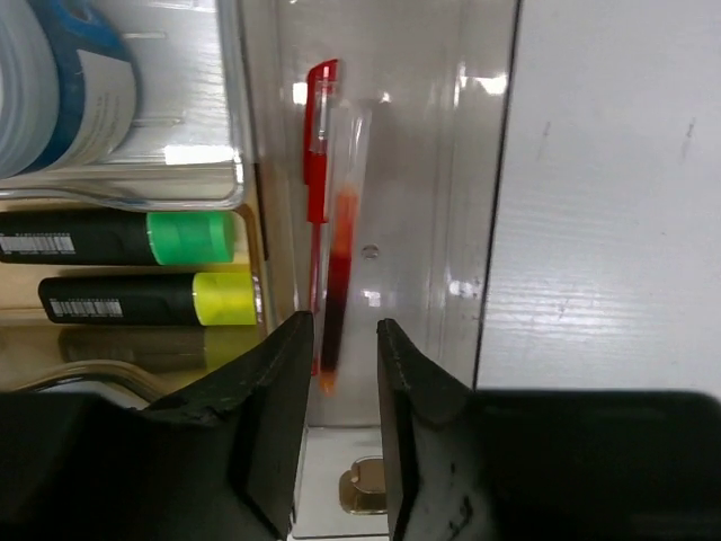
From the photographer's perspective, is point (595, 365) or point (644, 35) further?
point (595, 365)

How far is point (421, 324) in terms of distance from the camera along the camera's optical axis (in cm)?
23.0

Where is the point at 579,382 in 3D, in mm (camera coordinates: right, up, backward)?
(124, -61, -248)

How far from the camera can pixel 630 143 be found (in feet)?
0.636

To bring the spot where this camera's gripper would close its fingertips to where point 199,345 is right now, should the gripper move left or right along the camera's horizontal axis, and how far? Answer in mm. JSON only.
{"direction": "left", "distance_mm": 70}

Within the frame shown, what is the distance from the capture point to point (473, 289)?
0.730 ft

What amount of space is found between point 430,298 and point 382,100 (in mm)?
97

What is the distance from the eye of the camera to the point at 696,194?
204mm

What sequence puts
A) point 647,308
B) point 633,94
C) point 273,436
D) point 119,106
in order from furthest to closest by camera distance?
point 647,308 > point 633,94 > point 119,106 > point 273,436

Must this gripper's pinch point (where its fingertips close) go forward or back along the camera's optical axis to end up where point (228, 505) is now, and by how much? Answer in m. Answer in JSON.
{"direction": "back", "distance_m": 0.082}

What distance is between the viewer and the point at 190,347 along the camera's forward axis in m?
0.208

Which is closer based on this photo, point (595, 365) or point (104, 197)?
point (104, 197)

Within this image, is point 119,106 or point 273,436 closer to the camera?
point 273,436

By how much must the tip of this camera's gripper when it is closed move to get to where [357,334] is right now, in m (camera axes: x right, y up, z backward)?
(0.005, -0.014, -0.082)

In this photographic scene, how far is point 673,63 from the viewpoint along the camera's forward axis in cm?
18.1

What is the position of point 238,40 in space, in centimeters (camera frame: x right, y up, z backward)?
(-3.4, 6.5, -12.2)

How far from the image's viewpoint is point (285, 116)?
18.6 cm

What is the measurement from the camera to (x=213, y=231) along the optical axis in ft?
0.621

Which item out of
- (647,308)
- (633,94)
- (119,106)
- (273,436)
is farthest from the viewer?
(647,308)

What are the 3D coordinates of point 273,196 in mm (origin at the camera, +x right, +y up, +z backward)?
(-39, 35, -199)

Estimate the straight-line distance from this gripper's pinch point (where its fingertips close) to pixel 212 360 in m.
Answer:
0.084

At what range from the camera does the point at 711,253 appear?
216mm

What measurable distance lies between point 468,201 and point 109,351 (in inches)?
7.10

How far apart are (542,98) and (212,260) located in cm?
15.9

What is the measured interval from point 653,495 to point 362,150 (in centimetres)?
17.8

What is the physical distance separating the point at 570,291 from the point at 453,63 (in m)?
0.125

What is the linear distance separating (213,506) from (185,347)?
0.158 m
